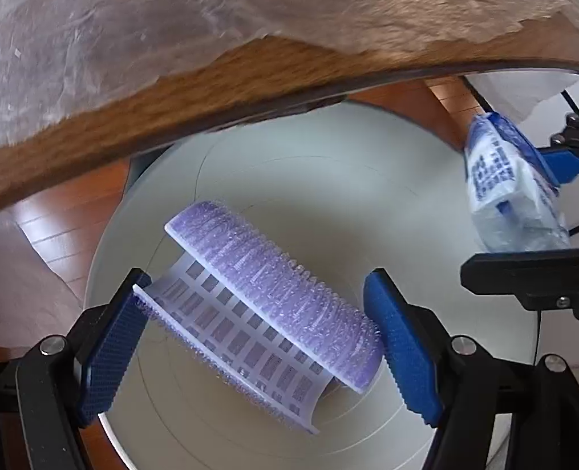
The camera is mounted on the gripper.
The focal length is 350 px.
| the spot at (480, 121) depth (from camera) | 12 centimetres |
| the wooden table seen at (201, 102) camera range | 8 centimetres |
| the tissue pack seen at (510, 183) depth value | 9 centimetres |
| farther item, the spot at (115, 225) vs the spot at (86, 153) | the spot at (115, 225) |
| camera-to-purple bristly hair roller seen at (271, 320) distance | 8 centimetres |
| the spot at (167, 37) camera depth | 8 centimetres |
